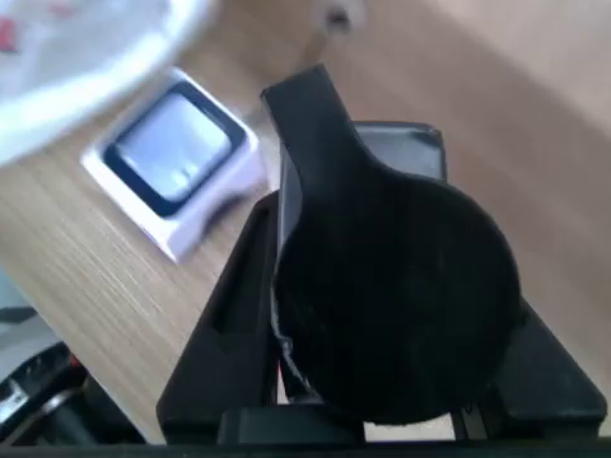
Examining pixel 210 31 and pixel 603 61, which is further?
pixel 210 31

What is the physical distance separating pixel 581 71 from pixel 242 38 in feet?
1.049

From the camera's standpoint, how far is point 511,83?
0.414m

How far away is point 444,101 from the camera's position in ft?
1.325

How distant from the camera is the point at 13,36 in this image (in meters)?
0.392

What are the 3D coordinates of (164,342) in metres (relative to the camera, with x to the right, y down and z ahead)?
(-0.107, 0.087, 0.317)

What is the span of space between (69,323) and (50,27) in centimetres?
28.9

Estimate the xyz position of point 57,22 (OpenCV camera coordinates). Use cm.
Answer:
(-24.2, -20.2, 40.6)

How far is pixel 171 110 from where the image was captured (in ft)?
1.025

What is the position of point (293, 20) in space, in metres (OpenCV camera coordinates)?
(-0.012, -0.214, 0.427)

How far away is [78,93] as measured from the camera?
31.2 centimetres

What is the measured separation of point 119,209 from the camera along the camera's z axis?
35.0 centimetres

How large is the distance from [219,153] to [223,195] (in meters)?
0.040

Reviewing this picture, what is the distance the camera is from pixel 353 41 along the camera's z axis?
1.382 feet

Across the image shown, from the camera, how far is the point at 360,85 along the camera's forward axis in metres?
0.404

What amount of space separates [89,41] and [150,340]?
0.294 meters

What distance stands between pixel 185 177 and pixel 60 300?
140mm

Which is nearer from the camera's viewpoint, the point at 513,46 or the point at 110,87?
the point at 110,87

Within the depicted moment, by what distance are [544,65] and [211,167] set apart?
0.327 m

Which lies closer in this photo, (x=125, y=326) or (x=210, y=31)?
(x=125, y=326)

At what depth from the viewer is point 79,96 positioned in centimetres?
31.4
